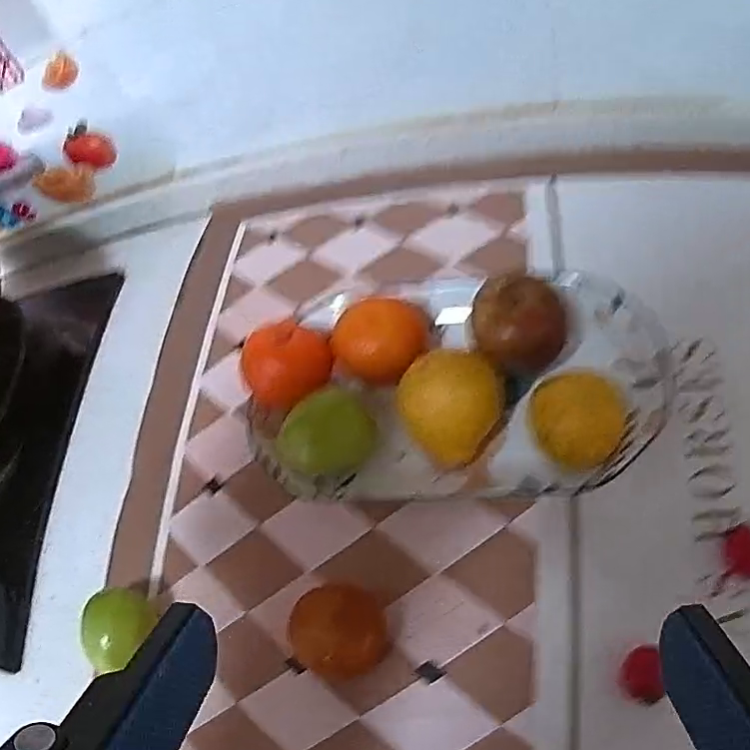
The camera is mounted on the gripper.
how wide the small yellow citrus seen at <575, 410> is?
5.4cm
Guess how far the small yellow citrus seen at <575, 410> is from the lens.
33.1cm
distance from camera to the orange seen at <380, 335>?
38.5cm
